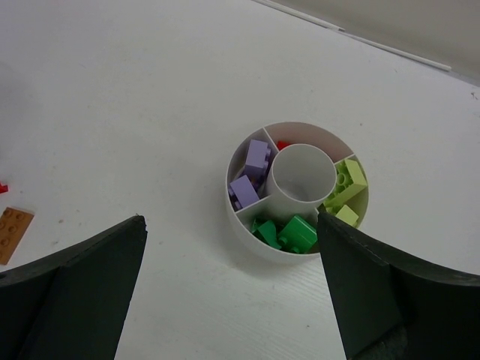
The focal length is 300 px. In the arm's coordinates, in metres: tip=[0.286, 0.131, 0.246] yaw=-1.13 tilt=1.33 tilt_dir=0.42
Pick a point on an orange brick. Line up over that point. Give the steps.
Orange brick: pixel (16, 221)
Spot straight below the gripper: (228, 282)
Offset right in the picture ≈ -0.257 m
Offset up in the picture ≈ 0.069 m
Picture right, in the arm's axes = (cos(yaw), sin(yaw)) = (cos(-1.13), sin(-1.13)) = (0.427, -0.904)
Picture up, in the arm's axes = (-sin(yaw), cos(yaw)) = (0.904, 0.427)
Move = offset right × picture right + offset up × picture up = -0.257 × (0.427, -0.904) + 0.069 × (0.904, 0.427) = (-0.047, 0.262) m
Goal = tip + move = (0.286, 0.131) + (-0.047, 0.262) = (0.239, 0.393) m
Distance to move = √((-0.047)² + 0.262²) = 0.266 m
Lined up to begin with (within 0.02 m)? 0.266 ≥ 0.02, so no
